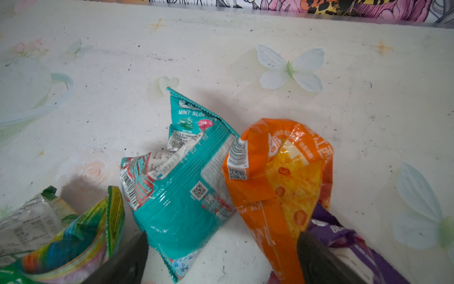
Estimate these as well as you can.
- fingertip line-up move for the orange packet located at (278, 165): 49 mm right / 16 mm up
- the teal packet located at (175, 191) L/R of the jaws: Left
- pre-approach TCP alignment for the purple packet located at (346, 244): 95 mm right / 25 mm down
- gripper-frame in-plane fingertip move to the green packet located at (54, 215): 164 mm left / 35 mm down
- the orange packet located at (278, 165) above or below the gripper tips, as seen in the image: Above
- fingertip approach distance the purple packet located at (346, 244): 15 mm
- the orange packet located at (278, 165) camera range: 137 mm
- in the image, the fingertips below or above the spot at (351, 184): Below
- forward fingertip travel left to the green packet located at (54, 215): 53 mm
